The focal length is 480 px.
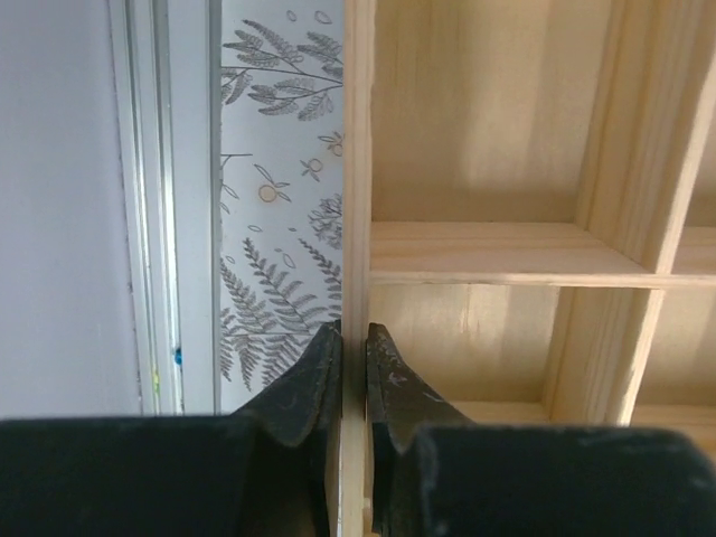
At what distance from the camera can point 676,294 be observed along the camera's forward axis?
0.176 meters

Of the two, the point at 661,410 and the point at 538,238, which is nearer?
the point at 538,238

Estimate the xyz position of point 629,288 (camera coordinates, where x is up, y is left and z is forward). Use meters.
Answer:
(-0.006, -0.079, 0.137)

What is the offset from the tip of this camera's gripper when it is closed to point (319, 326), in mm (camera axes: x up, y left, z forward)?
(-8, 18, 92)

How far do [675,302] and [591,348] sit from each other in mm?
50

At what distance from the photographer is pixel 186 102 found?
0.230 metres

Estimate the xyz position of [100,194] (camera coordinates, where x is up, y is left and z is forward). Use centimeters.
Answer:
(4.4, 15.1, 28.3)

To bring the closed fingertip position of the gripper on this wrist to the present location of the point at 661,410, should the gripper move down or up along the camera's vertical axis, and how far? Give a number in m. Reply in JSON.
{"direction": "down", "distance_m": 0.037}

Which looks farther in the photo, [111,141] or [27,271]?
[111,141]

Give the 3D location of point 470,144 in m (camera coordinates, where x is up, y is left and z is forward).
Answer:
(0.042, -0.038, 0.164)

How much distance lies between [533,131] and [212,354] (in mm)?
222

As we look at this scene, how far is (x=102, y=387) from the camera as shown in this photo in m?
0.320

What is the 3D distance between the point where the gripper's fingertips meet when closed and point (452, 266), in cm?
4.0

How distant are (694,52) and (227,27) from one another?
16.7 centimetres

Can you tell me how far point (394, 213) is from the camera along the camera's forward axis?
0.169 metres

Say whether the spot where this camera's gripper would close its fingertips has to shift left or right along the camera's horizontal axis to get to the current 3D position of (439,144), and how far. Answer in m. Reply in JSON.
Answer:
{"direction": "right", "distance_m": 0.028}

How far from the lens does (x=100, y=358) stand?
313mm

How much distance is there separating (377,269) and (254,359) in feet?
0.522

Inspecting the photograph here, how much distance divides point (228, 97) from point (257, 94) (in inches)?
0.56

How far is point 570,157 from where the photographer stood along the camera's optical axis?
164 millimetres

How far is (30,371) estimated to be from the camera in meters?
0.262

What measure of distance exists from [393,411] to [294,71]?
162mm

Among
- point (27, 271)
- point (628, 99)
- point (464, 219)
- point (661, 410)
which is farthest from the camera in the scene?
point (27, 271)

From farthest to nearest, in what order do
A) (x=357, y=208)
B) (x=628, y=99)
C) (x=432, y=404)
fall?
1. (x=628, y=99)
2. (x=357, y=208)
3. (x=432, y=404)

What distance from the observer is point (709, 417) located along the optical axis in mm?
185

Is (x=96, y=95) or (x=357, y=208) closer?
(x=357, y=208)

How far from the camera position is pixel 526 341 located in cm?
18.3
